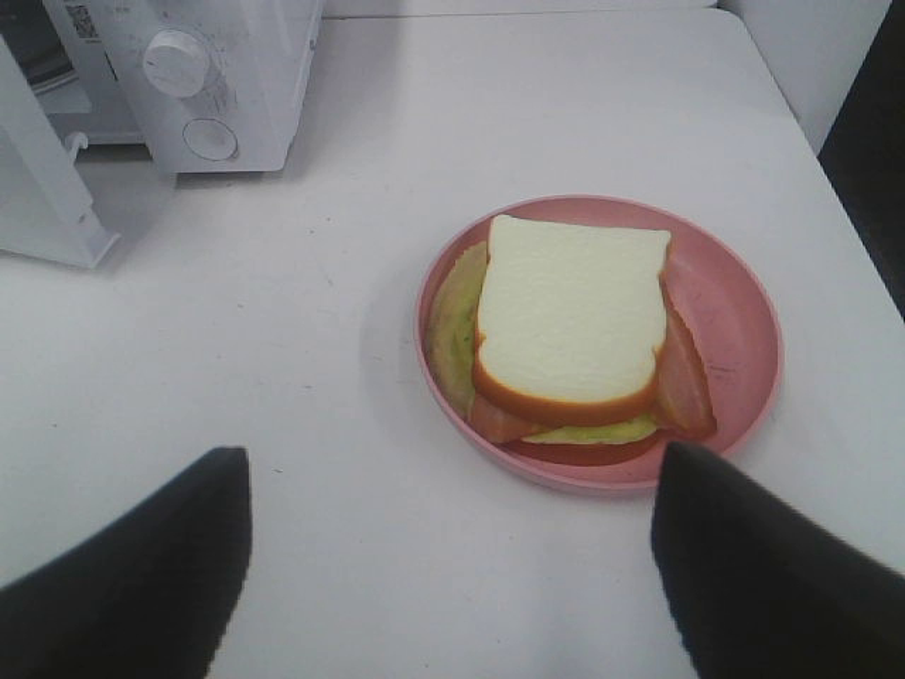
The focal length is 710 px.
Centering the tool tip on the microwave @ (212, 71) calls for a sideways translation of 5.7 inches left.
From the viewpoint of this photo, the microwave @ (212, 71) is 17.9 inches away.
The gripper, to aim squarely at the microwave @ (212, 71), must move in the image up.
